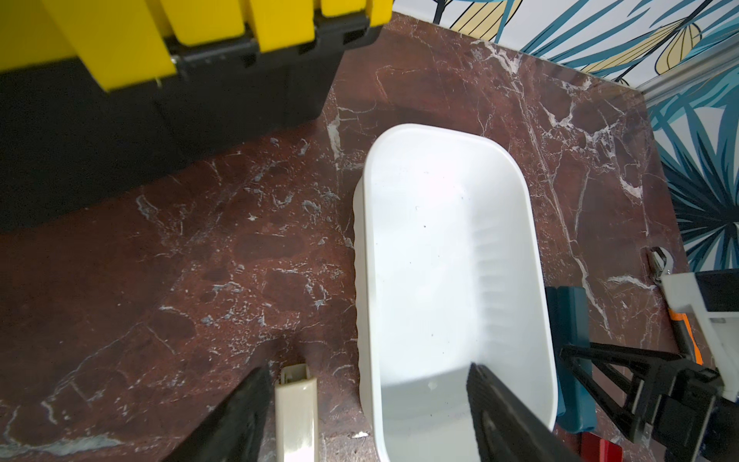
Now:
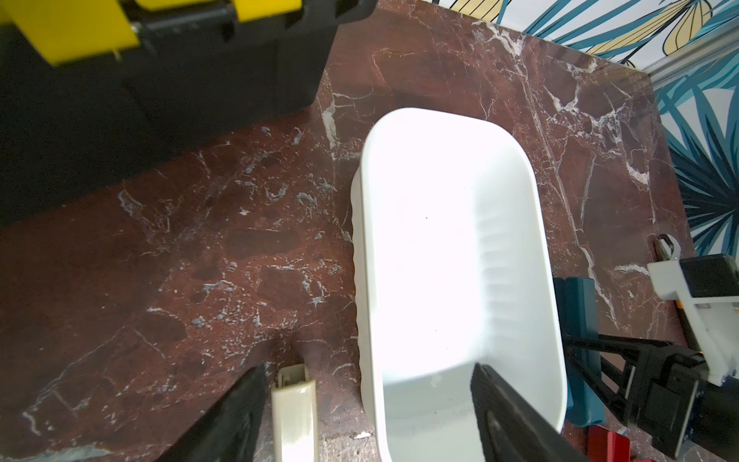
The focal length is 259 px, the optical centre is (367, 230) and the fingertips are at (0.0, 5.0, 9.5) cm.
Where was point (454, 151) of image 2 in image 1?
[452, 164]
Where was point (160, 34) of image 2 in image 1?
[194, 64]
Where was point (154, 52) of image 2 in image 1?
[188, 79]
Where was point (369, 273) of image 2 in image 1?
[369, 277]
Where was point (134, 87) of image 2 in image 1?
[162, 105]
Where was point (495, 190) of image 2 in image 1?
[490, 202]
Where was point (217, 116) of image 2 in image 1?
[231, 128]
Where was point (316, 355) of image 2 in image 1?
[317, 356]
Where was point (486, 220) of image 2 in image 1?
[481, 230]
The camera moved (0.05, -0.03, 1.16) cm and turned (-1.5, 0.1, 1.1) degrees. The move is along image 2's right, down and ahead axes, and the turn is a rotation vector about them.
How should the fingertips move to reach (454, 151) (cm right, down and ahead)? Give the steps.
In image 1: (452, 164)
Lens distortion: small
Without the rotation = (452, 164) rotated by (1.5, -0.1, -1.1) degrees = (451, 155)
Shift in y = 155 - 151 = 4 px, too small to triangulate
Depth ≈ 24.5 cm
Right of the camera ≈ 8.2 cm
Down from the camera ≈ -7.0 cm
Offset = (right, down, depth) - fingertips = (8.2, -7.0, 24.5) - (0.0, 5.0, 9.5) = (8.2, -12.0, 15.0) cm
Between the fingers? no
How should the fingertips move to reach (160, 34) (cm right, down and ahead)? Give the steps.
In image 1: (194, 64)
Lens distortion: small
Without the rotation = (194, 64) rotated by (1.5, -0.1, -1.1) degrees = (187, 58)
Shift in x = 187 - 160 = 27 px
Pixels from centre = 187 - 367 = -180 px
Depth = (focal length * move right - pixels from centre * move ahead) / shift = (259 * 0.05 - (-180) * 1.16) / 27 = (12.95 - (-208.8)) / 27 = 221.75 / 27 = 8.2 cm
Right of the camera ≈ -6.6 cm
Down from the camera ≈ -5.9 cm
Offset = (right, down, depth) - fingertips = (-6.6, -5.9, 8.2) - (0.0, 5.0, 9.5) = (-6.6, -10.9, -1.3) cm
Between the fingers? no
